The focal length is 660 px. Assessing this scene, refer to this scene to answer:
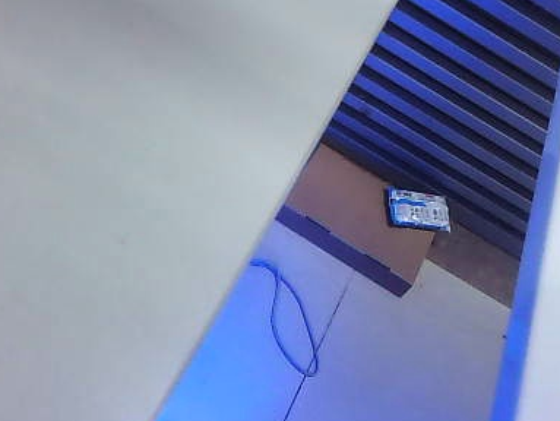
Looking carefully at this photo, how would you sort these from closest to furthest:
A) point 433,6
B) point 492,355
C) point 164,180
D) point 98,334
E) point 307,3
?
point 98,334 < point 164,180 < point 307,3 < point 433,6 < point 492,355

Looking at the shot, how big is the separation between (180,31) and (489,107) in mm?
830

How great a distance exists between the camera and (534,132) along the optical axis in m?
1.012

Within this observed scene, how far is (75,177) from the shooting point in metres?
0.235

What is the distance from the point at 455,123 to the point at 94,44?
88.7 cm

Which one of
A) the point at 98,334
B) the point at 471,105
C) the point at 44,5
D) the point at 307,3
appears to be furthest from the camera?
the point at 471,105

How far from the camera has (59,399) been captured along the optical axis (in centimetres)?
19.8

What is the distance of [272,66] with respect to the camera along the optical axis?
0.291 m

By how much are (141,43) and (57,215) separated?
87 millimetres

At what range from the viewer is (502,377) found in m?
0.261

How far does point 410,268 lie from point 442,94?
0.976 ft

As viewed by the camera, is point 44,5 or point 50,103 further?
point 44,5

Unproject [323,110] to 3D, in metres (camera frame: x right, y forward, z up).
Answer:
(0.019, 0.286, 0.044)

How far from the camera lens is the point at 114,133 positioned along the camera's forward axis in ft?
0.818

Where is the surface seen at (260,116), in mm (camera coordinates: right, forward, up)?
(-8, 274, 39)

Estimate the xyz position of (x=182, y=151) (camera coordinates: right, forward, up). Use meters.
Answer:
(-0.037, 0.254, 0.022)

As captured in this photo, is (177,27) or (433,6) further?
(433,6)

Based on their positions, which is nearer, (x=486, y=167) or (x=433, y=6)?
(x=433, y=6)

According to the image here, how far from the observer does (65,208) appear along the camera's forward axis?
0.750 feet

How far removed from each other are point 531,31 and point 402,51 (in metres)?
0.204

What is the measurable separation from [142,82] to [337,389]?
836 mm

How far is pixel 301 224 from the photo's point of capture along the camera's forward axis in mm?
1129

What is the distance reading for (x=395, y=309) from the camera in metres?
1.124
